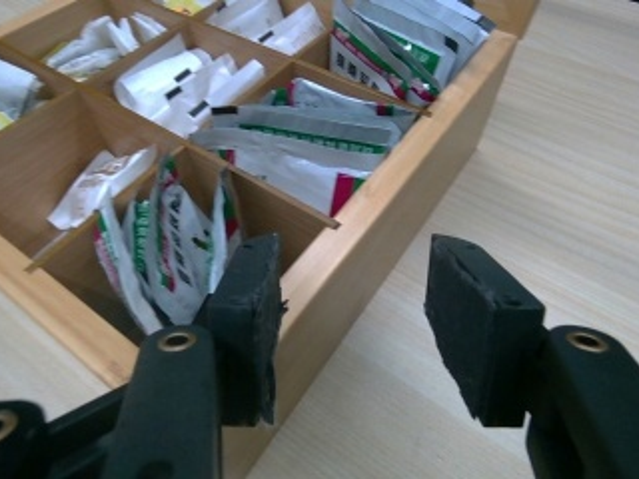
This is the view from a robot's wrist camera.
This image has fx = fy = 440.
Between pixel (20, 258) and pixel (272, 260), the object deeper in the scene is pixel (20, 258).
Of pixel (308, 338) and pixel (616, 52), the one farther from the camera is pixel (616, 52).
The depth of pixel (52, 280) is 134 mm.
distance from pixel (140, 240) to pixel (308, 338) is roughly 64 mm
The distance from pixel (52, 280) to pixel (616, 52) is 405 mm.
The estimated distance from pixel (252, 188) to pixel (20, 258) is 79 mm.
